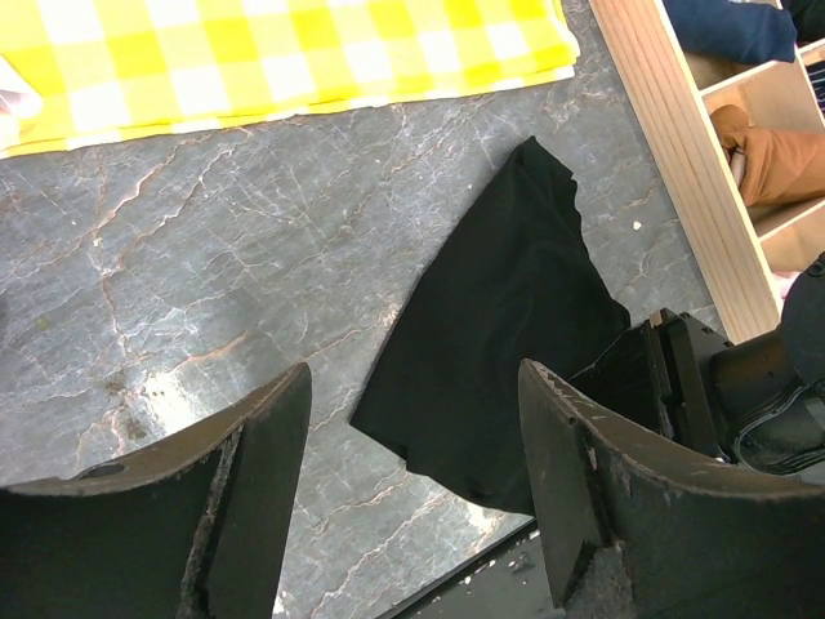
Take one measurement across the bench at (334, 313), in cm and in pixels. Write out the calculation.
Real span ≈ 29.1 cm
Edge pixels: (280, 123), (413, 592)
Span in the image = √((413 − 280)² + (592 − 123)²) = 487 px
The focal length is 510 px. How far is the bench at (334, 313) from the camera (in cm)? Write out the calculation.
Depth = focal length × real span ÷ span in the image = 510 × 29.1 ÷ 487 = 30.5 cm
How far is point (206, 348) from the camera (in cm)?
27.6
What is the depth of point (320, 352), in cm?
29.5
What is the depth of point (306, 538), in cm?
28.6
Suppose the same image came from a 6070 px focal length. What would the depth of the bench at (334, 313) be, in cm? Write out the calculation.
Depth = focal length × real span ÷ span in the image = 6070 × 29.1 ÷ 487 = 362.7 cm
